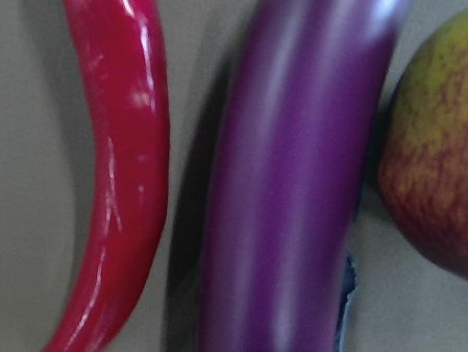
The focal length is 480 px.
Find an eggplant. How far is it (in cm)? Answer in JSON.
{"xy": [331, 10], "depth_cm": 13.1}
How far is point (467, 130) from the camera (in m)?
0.107
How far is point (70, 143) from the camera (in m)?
0.167
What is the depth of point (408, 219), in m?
0.125
